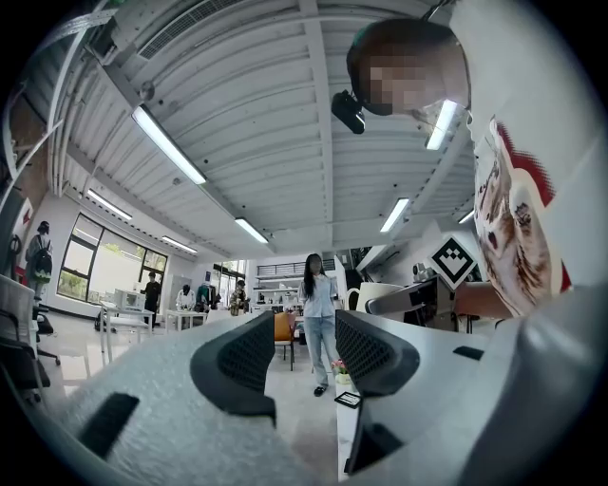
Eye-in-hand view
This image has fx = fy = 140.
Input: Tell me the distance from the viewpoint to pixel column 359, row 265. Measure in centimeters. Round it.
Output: Pixel column 359, row 265 sits about 646 cm away.
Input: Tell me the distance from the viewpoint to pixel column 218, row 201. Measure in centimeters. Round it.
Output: Pixel column 218, row 201 sits about 226 cm away.
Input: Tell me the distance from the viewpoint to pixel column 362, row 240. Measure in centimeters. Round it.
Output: Pixel column 362, row 240 sits about 459 cm away.
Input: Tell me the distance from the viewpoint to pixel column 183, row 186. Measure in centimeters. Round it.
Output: Pixel column 183, row 186 sits about 205 cm away.
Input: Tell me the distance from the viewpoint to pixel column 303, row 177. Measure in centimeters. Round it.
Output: Pixel column 303, row 177 sits about 226 cm away.
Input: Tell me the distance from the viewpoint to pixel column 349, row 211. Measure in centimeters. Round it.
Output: Pixel column 349, row 211 sits about 319 cm away.
